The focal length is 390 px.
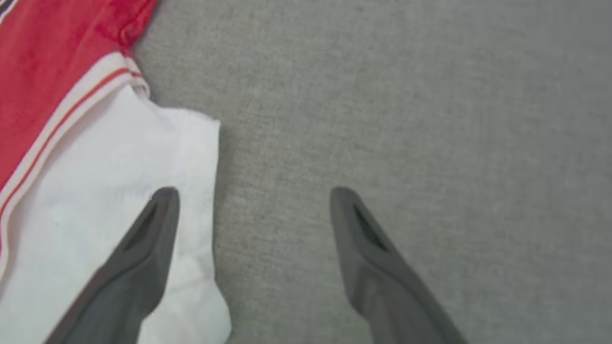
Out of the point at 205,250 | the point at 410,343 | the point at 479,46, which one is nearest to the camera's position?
the point at 410,343

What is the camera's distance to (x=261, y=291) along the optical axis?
152 mm

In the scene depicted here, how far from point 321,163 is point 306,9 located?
7.8 centimetres

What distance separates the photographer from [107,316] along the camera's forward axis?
63 millimetres

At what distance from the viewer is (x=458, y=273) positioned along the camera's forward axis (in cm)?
16.0

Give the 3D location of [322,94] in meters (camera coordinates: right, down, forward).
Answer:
(0.007, -0.036, 0.175)

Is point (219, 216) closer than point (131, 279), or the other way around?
point (131, 279)

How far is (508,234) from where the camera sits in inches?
6.53

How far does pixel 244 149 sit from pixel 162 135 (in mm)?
35

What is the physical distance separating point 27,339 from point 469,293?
0.181m

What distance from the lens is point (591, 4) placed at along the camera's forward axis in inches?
8.12

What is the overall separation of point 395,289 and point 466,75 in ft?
0.454

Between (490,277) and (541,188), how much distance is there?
0.145 ft

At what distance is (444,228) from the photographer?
6.46 inches

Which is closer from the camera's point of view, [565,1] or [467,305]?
[467,305]

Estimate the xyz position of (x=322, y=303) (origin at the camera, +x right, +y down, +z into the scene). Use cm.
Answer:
(0.6, 5.1, 15.3)

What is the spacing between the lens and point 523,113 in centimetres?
18.2

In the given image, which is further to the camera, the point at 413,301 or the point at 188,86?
the point at 188,86

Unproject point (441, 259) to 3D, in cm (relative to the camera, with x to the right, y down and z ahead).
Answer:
(5.3, 3.4, 16.1)

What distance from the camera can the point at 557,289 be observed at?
6.38 inches

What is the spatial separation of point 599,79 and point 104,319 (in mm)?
223

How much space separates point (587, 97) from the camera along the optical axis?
188 millimetres

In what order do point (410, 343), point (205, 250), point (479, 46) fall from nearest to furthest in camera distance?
point (410, 343), point (205, 250), point (479, 46)
